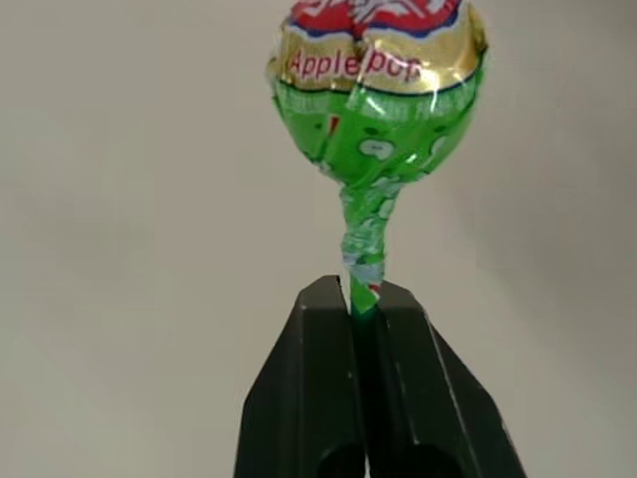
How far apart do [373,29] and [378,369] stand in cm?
4.8

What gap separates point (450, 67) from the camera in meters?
0.07

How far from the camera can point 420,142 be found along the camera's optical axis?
0.235 ft

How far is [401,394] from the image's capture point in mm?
63

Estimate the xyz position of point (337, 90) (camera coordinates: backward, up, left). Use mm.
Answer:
(-71, 21, -3)

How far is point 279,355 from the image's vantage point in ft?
0.23

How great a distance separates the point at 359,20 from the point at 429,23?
0.01m

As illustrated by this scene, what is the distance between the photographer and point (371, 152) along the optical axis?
0.236ft

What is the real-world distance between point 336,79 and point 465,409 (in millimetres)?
48

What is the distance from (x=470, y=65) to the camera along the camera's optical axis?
7.3cm

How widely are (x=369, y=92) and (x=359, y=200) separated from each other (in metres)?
0.02

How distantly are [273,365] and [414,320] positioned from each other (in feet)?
0.07

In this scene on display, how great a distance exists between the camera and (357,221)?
7.6cm

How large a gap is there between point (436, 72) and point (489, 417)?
48 millimetres

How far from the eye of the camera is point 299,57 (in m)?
0.07

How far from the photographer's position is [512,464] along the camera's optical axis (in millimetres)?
59

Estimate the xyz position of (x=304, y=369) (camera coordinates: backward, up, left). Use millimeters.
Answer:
(-64, -17, 2)

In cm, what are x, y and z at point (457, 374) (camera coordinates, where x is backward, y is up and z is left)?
(-6.7, -1.9, -1.9)
